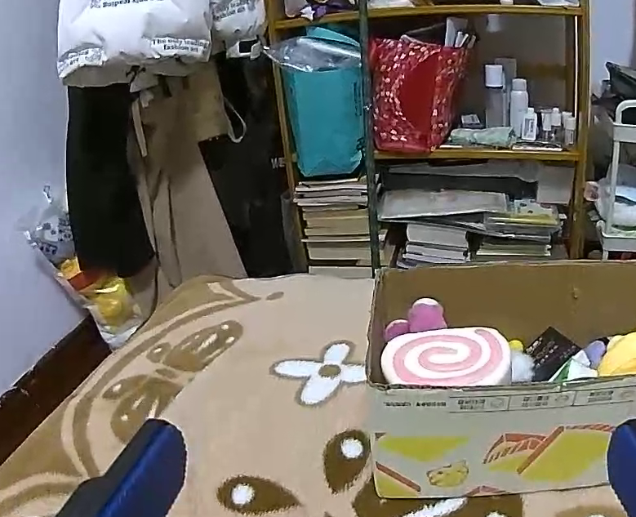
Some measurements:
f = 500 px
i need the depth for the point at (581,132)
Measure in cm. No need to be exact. 94 centimetres
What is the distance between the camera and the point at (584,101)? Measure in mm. 901 millimetres
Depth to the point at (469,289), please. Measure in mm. 392 millimetres
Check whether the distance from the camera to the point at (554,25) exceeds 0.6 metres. Yes
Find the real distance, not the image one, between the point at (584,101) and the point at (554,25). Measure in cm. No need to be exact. 33 centimetres
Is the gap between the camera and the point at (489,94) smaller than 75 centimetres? No
